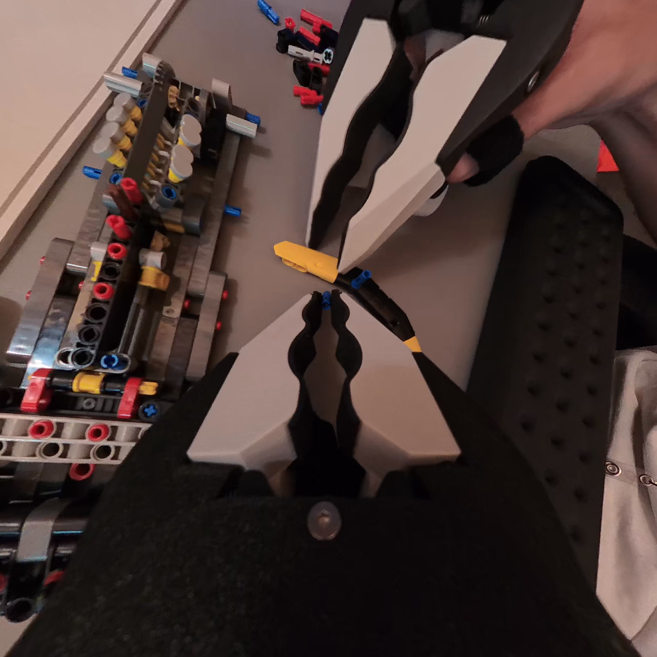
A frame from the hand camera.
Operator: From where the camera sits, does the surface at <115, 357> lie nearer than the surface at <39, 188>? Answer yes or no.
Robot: yes
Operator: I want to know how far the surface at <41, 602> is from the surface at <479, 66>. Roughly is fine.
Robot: about 9 inches
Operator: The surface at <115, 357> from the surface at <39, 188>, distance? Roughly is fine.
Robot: about 4 inches
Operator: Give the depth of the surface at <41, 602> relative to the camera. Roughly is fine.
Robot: about 3 inches
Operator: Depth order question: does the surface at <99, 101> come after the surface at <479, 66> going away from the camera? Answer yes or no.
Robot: yes
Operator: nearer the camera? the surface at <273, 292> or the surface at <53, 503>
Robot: the surface at <53, 503>
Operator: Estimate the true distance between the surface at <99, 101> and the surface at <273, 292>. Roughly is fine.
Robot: about 5 inches
